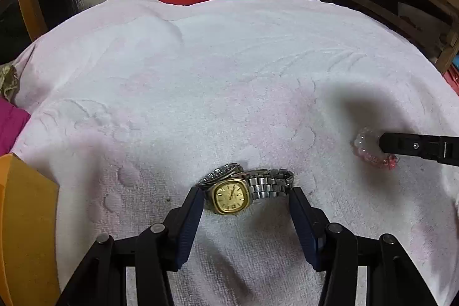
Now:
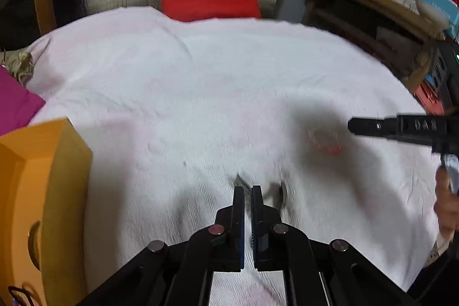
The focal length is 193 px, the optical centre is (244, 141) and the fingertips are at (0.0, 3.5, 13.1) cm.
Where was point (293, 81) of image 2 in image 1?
[321, 63]
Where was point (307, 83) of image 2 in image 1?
[339, 65]
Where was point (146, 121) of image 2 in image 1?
[116, 139]
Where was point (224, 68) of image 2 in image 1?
[224, 51]
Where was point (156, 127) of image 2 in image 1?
[129, 147]
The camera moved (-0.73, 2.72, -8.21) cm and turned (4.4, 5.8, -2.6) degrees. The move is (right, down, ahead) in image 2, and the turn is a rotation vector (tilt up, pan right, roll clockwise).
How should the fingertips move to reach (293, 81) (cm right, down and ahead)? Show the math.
Match in image 1: (321, 63)
Lens distortion: too large to triangulate
Estimated depth ~ 30.1 cm
Right of the camera ~ 8.1 cm
Down from the camera ~ -10.0 cm
From the fingertips = (right, down, depth) - fingertips = (8.1, -10.0, 30.1) - (0.0, 3.5, 13.1) = (8.1, -13.5, 17.0) cm
Between the fingers? no
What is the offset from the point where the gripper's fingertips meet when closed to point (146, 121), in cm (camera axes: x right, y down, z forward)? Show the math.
Match in image 1: (116, 139)
Lens distortion: too large to triangulate
Estimated depth ~ 21.7 cm
Right of the camera ~ -12.2 cm
Down from the camera ~ -2.5 cm
From the fingertips = (right, down, depth) - fingertips = (-12.2, -2.5, 21.7) - (0.0, 3.5, 13.1) = (-12.2, -6.0, 8.6) cm
Between the fingers? no
